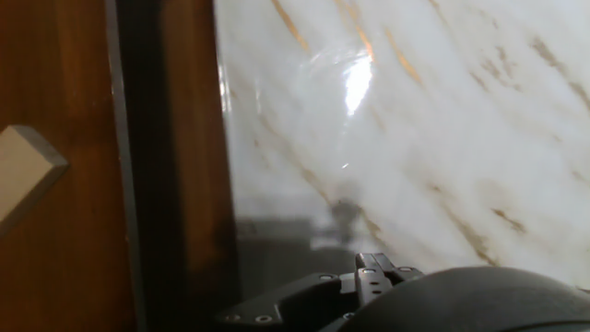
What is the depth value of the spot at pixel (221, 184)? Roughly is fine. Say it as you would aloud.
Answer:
four hundred forty-three millimetres
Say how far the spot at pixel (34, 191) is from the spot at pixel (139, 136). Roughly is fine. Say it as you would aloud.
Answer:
two hundred seventy millimetres
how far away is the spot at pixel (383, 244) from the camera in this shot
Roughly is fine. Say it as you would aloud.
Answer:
four hundred fifty-nine millimetres
